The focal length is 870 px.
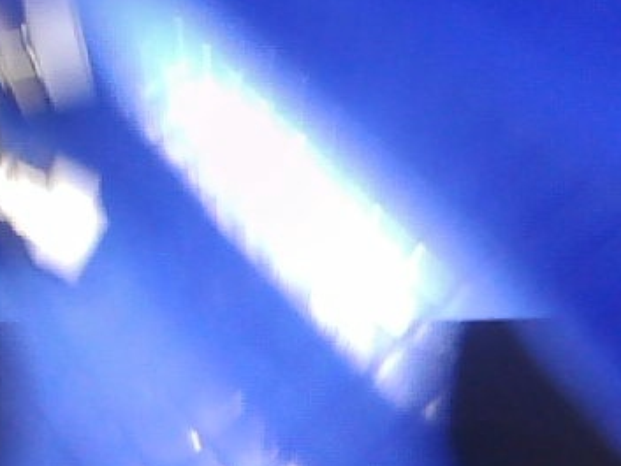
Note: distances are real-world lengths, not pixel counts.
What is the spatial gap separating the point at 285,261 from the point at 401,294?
4.5 cm

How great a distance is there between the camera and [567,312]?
0.335 m

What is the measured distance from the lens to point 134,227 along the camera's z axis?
1.134 feet

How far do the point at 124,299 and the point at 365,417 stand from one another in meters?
0.097

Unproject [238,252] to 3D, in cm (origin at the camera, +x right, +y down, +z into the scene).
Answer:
(-2.8, 0.8, 34.3)

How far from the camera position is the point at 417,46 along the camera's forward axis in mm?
377

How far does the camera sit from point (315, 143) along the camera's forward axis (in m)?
0.377

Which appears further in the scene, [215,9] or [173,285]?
[215,9]

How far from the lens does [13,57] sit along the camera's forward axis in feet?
1.227

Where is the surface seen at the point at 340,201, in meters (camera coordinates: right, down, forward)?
(0.012, -0.013, 0.360)

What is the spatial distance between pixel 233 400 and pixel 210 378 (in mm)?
11

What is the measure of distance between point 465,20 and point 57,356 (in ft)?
0.687

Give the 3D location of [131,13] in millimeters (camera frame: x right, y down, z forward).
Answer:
(-87, -107, 410)

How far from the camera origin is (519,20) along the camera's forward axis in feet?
1.125

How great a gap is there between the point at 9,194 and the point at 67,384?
0.081 meters

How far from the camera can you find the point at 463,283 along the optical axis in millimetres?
342

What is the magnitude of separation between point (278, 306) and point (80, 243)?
0.082 m

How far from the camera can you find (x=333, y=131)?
37.9 cm

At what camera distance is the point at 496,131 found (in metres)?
0.363

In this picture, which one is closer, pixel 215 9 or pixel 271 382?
pixel 271 382
